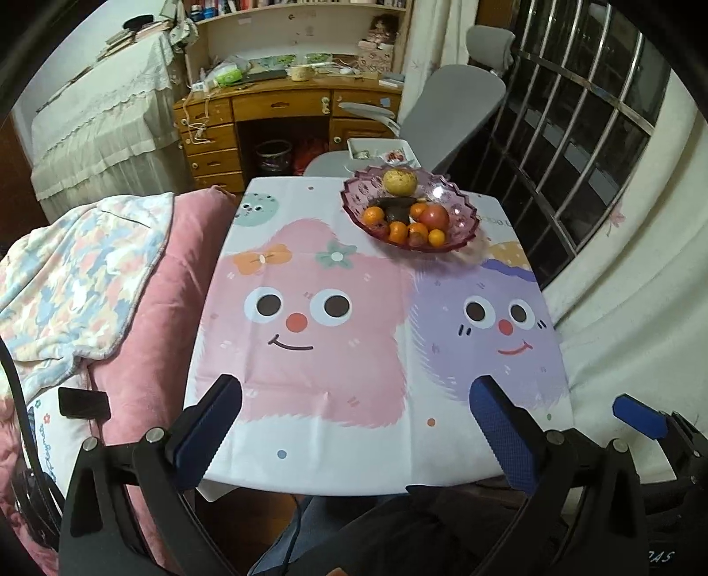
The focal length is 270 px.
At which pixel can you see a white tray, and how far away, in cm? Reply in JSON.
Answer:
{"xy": [381, 149], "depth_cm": 99.6}

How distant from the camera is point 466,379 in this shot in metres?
0.388

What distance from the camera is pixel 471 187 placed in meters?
0.998

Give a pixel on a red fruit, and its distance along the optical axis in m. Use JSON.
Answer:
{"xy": [434, 217], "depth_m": 0.475}

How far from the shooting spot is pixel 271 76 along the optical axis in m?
1.025

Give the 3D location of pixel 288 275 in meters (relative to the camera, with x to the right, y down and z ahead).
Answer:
(-0.111, -0.044, 0.466)

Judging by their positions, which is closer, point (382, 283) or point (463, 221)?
point (382, 283)

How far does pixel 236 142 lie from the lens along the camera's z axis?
45.73 inches

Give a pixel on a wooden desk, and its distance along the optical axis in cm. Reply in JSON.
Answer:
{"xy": [275, 115], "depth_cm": 106.3}

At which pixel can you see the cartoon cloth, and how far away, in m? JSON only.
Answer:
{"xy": [310, 355], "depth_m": 0.395}

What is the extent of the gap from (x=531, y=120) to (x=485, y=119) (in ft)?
0.759

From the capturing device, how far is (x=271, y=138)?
4.925ft

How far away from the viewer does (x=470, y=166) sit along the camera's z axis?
3.216ft

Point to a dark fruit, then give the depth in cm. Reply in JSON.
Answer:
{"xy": [396, 213], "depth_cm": 48.5}

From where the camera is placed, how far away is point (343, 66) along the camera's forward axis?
3.728 feet

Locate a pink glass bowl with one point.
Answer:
(466, 212)

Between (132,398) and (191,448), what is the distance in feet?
1.944

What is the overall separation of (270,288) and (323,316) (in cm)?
10.6

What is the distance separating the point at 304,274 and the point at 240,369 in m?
0.194

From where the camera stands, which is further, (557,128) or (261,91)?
(261,91)

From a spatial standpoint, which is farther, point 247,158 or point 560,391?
point 247,158

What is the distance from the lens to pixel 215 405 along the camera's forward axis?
8.8 centimetres

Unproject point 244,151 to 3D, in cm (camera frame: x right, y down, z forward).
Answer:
(-60.6, -83.9, 128.9)
